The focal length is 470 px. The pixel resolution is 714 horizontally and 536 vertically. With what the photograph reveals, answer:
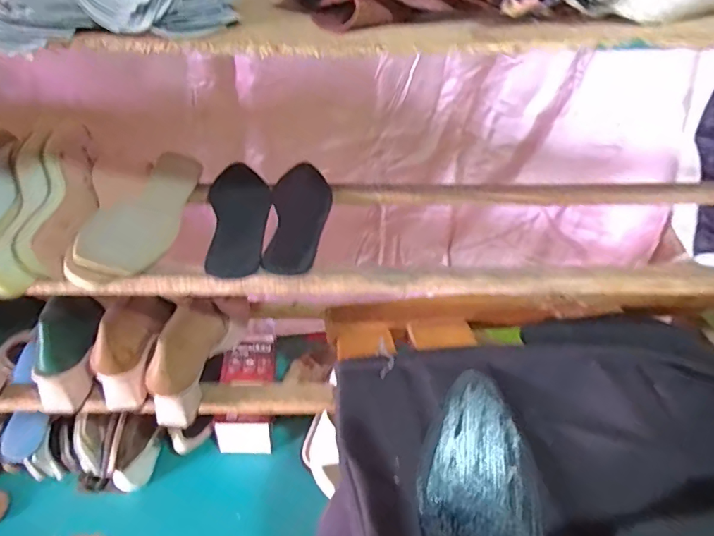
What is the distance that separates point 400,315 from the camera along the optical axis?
700mm

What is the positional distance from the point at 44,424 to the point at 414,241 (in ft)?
2.634

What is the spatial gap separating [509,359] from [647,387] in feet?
0.547

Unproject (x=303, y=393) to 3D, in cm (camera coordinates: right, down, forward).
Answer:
(-8.0, 18.1, 66.6)

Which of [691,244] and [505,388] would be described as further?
[691,244]

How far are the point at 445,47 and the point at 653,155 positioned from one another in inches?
30.31

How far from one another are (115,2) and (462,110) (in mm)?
766

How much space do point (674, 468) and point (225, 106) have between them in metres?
0.803

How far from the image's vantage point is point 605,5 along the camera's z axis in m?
0.369

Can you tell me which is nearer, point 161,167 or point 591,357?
point 161,167

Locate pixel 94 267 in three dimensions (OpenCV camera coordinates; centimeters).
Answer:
(-25.9, -0.1, 43.9)

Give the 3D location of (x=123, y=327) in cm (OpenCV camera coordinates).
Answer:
(-29.0, 7.3, 55.4)

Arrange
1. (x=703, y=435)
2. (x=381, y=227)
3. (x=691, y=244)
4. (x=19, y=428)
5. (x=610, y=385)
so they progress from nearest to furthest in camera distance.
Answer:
(x=703, y=435)
(x=610, y=385)
(x=19, y=428)
(x=691, y=244)
(x=381, y=227)

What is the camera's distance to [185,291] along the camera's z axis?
1.610 feet

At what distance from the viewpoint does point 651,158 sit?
37.55 inches

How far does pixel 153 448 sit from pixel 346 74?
737 millimetres

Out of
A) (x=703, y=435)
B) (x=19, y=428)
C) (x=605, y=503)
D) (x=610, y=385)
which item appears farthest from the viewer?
(x=19, y=428)

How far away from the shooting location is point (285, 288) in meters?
0.494

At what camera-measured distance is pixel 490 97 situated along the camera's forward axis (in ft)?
3.181

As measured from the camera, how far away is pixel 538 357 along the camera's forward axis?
0.666m

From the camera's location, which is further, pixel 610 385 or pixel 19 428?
pixel 19 428

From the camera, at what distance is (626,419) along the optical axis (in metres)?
0.594

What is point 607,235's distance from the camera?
1059 mm
